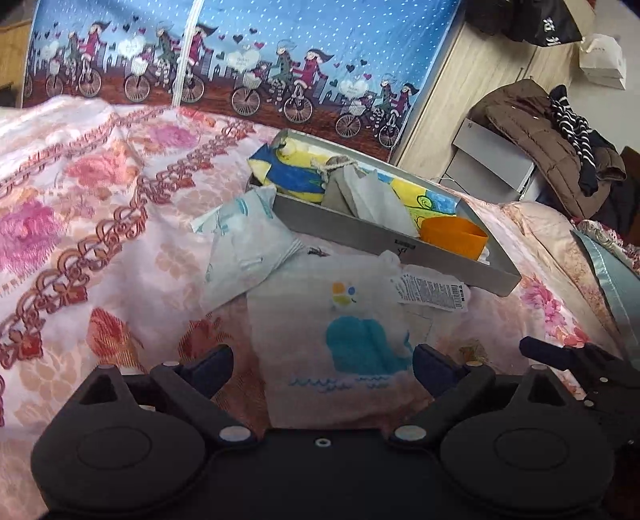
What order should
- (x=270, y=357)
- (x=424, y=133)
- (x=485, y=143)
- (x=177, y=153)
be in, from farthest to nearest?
(x=424, y=133) → (x=485, y=143) → (x=177, y=153) → (x=270, y=357)

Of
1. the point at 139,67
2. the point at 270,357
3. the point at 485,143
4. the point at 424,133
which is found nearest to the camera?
the point at 270,357

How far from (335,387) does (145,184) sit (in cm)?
26.1

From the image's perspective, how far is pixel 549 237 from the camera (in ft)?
2.081

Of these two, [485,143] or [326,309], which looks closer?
[326,309]

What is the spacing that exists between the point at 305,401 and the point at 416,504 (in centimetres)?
11.5

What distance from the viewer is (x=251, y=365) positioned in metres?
0.164

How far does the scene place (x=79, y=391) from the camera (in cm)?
6.5

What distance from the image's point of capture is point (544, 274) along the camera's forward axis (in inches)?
19.31

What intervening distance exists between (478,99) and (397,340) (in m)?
1.181

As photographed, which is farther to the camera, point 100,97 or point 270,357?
point 100,97

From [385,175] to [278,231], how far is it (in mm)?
374

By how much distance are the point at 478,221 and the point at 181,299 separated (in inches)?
18.17

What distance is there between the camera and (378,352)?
172 millimetres

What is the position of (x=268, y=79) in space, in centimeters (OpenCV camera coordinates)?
(-17.1, -60.8, 77.3)

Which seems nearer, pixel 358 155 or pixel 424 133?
pixel 358 155

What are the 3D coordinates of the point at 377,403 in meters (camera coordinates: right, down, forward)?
(0.031, 0.073, 0.158)

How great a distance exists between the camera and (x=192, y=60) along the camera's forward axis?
0.665 metres

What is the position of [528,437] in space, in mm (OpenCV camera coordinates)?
(46, 36, 48)

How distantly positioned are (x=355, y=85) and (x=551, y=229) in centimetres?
75.5

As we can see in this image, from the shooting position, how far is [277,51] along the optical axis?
2.332 ft

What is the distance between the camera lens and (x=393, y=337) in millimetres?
180

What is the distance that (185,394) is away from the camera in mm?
74
